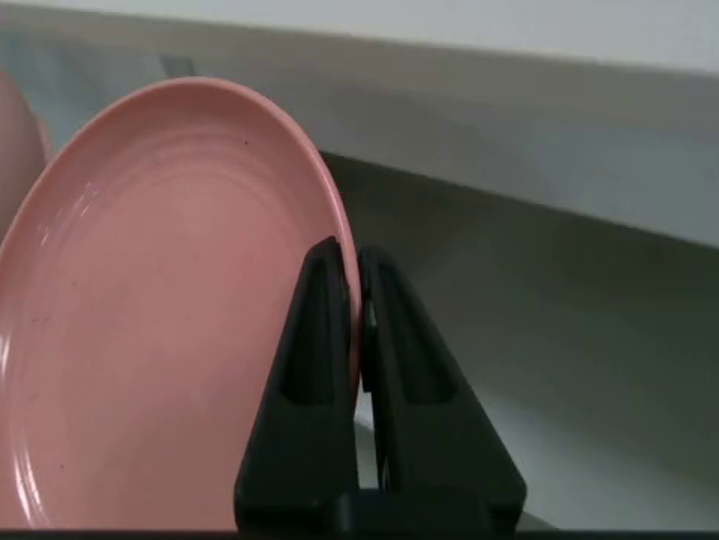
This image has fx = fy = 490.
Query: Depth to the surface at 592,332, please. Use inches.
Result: Approx. 18.5 in.
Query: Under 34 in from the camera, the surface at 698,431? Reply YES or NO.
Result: YES.
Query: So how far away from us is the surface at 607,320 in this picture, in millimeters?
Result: Approx. 475 mm.
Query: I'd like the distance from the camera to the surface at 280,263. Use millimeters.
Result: Approx. 143 mm.
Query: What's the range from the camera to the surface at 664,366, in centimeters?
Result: Approx. 43.9 cm.
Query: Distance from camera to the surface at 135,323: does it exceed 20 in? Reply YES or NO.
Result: NO.
